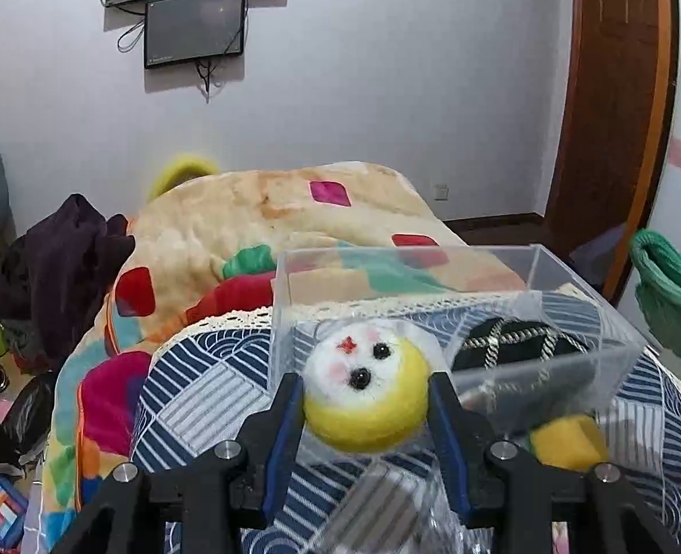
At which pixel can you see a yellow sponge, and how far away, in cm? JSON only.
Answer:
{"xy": [569, 440], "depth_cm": 14.6}

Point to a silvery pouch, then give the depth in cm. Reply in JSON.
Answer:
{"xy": [456, 532], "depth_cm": 13.2}

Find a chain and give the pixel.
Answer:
(522,335)

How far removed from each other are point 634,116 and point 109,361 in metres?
2.26

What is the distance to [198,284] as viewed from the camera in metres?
0.57

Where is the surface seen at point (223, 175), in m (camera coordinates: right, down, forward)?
(-0.272, -0.235, 0.770)

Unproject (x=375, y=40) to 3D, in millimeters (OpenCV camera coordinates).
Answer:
(131, -1047, 1314)

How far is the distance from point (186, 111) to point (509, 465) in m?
1.51

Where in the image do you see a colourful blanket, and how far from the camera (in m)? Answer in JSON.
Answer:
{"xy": [281, 220], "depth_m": 0.664}

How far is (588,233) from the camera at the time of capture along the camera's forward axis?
175.8 centimetres

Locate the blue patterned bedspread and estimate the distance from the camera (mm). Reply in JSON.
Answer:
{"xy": [205, 388], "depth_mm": 246}

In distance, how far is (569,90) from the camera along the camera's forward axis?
1.62 m

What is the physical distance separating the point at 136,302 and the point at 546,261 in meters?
0.59

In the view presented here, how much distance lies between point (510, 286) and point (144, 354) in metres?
0.47

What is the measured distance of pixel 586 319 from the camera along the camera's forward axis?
0.792 ft

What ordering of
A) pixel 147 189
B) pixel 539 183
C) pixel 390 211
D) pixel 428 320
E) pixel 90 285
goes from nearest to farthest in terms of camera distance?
pixel 428 320, pixel 90 285, pixel 390 211, pixel 147 189, pixel 539 183

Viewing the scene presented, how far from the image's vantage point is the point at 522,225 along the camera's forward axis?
6.996 feet

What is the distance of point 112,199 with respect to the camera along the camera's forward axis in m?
1.26

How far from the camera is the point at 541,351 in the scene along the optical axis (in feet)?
0.70

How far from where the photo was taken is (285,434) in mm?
84

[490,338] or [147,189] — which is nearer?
[490,338]

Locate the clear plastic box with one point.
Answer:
(552, 290)

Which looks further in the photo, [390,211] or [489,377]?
[390,211]
